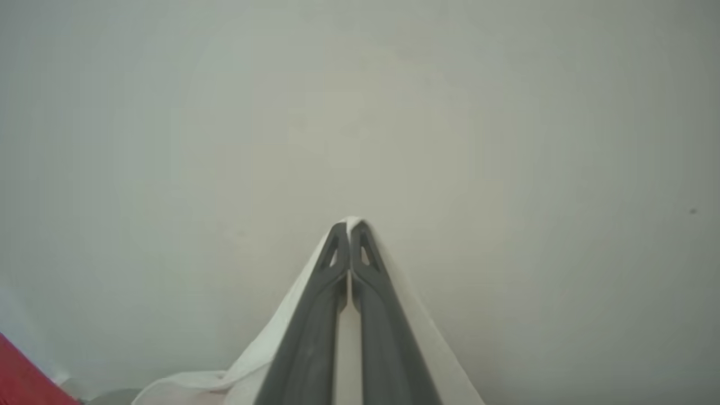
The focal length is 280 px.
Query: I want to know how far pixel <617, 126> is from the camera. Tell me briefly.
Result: Judging by eye, pixel <617, 126> is 10.8 in from the camera.
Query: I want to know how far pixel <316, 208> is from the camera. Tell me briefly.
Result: Judging by eye, pixel <316, 208> is 15.5 in from the camera.
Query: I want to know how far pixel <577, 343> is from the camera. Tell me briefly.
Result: Judging by eye, pixel <577, 343> is 13.7 in from the camera.
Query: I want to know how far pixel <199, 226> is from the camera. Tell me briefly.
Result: Judging by eye, pixel <199, 226> is 18.3 in from the camera.
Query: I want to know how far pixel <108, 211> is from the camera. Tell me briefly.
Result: Judging by eye, pixel <108, 211> is 20.4 in from the camera.
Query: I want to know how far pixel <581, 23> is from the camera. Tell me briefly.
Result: Judging by eye, pixel <581, 23> is 10.3 in from the camera.
